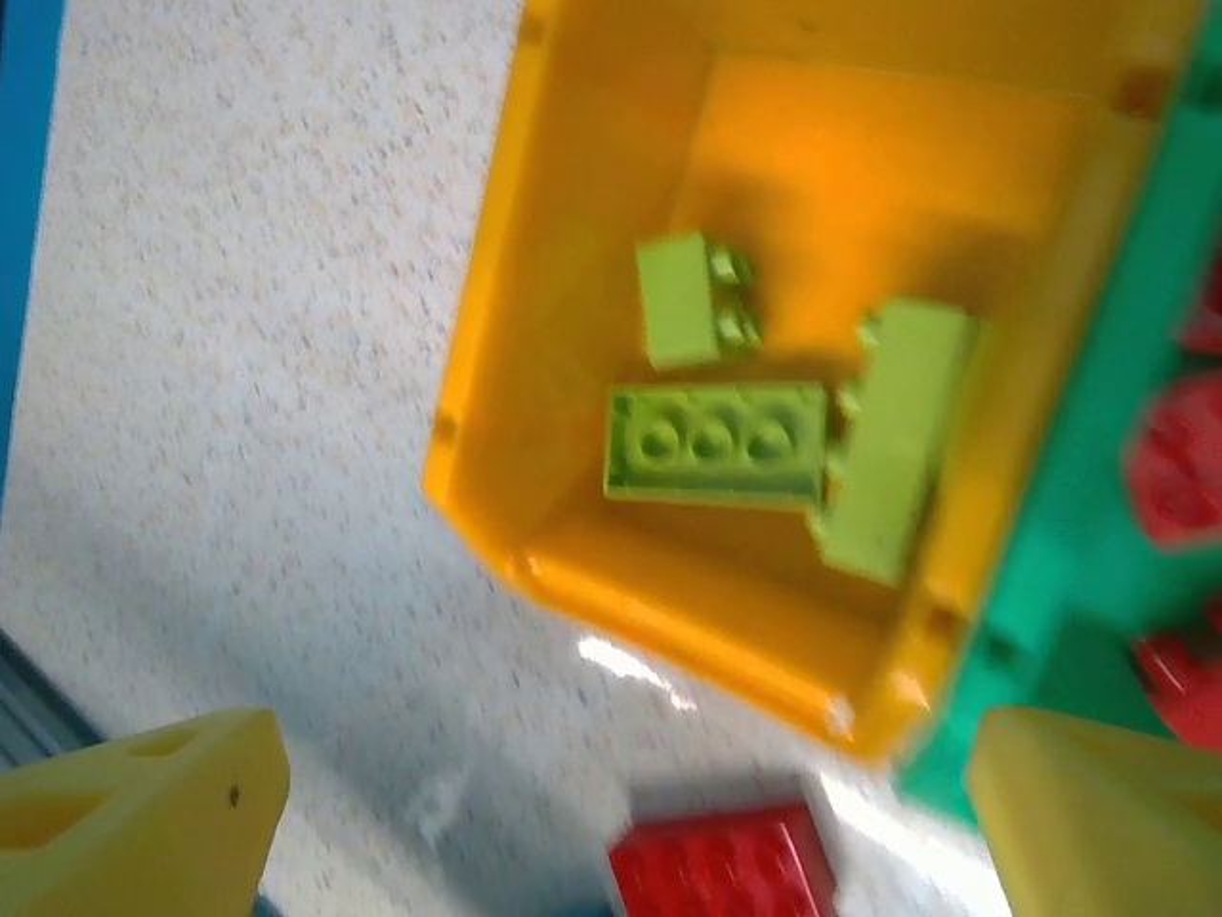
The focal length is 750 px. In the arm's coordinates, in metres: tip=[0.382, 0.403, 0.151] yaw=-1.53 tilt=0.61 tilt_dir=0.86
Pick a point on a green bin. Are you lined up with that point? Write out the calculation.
Green bin: at (1098, 497)
Spot straight below the gripper: (837, 561)
Gap right in the picture ≈ 0.054 m
Gap up in the picture ≈ 0.028 m
Picture right, in the arm's axes = (cos(yaw), sin(yaw)) = (cos(-1.53), sin(-1.53)) = (0.041, -0.999)
Picture up, in the arm's axes = (-sin(yaw), cos(yaw)) = (0.999, 0.041)
Move = gap right · picture right + gap up · picture up = 0.054 · (0.041, -0.999) + 0.028 · (0.999, 0.041) = (0.030, -0.053) m
Goal = tip + move = (0.382, 0.403) + (0.030, -0.053) = (0.412, 0.350) m
Distance to move = √(0.030² + (-0.053)²) = 0.061 m
Lined up (within 0.02 m)? 0.061 ≥ 0.02, so no
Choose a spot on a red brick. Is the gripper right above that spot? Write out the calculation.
Red brick: at (726, 864)
Spot straight below the gripper: (837, 561)
Gap right in the picture ≈ -0.029 m
Gap up in the picture ≈ -0.090 m
Picture right, in the arm's axes = (cos(yaw), sin(yaw)) = (cos(-1.53), sin(-1.53)) = (0.041, -0.999)
Picture up, in the arm's axes = (-sin(yaw), cos(yaw)) = (0.999, 0.041)
Move = gap right · picture right + gap up · picture up = -0.029 · (0.041, -0.999) + (-0.090) · (0.999, 0.041) = (-0.091, 0.025) m
Goal = tip + move = (0.382, 0.403) + (-0.091, 0.025) = (0.291, 0.428) m
Distance to move = √((-0.091)² + 0.025²) = 0.094 m
Lined up (within 0.02 m)? 0.094 ≥ 0.02, so no
